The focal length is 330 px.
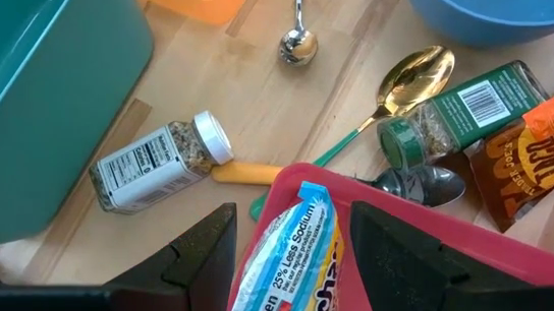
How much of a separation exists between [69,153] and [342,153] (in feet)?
0.750

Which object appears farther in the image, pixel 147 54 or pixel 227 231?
pixel 147 54

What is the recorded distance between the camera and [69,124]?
0.250 meters

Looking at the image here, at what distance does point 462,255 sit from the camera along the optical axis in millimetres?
71

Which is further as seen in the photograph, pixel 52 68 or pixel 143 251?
pixel 143 251

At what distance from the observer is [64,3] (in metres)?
0.194

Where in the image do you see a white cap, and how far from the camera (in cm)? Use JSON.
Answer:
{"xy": [213, 138], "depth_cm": 24.9}

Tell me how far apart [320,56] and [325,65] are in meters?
0.010

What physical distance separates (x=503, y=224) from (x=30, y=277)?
39.5 cm

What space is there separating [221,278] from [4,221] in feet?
0.792

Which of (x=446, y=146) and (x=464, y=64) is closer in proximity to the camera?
(x=446, y=146)

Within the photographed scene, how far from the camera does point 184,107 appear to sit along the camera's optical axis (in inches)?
11.93

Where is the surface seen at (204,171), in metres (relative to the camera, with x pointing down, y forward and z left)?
(0.013, 0.265, 0.059)

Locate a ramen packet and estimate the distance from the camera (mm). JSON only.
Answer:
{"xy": [285, 266], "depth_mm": 159}

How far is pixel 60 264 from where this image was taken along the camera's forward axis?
28.2cm

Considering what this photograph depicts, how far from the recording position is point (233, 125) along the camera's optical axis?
0.965 feet

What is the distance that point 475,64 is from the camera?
0.283 metres

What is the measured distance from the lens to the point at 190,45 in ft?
1.040

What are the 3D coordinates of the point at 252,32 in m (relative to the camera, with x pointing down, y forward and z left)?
(-0.118, 0.313, 0.024)
